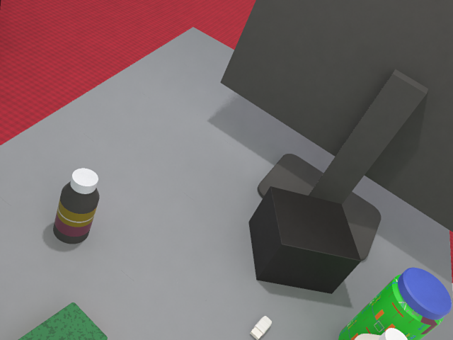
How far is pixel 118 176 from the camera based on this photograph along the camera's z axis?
0.722 metres

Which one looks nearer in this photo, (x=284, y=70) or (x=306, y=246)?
(x=306, y=246)

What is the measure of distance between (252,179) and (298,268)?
22.5 centimetres

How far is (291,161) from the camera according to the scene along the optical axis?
91.5 cm

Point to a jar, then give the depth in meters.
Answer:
(403, 307), 0.545 meters

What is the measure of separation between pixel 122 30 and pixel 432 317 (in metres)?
2.429

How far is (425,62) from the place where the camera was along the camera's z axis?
675mm

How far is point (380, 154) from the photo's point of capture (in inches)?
30.15

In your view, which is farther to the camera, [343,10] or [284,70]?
[284,70]

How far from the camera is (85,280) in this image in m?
0.571

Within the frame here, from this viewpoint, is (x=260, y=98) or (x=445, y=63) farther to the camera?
(x=260, y=98)

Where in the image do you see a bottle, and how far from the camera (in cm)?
[76, 207], 55.8 cm

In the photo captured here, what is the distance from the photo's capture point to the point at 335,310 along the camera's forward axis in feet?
2.253

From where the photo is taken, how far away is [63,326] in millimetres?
489

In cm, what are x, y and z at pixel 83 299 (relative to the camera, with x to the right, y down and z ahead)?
(-16.8, 15.2, 55.0)

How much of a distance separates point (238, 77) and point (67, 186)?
1.247ft

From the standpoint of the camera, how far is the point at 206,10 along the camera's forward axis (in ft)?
10.797

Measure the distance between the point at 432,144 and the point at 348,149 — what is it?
124 millimetres

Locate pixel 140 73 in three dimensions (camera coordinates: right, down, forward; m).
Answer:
(-0.176, -0.197, 0.961)
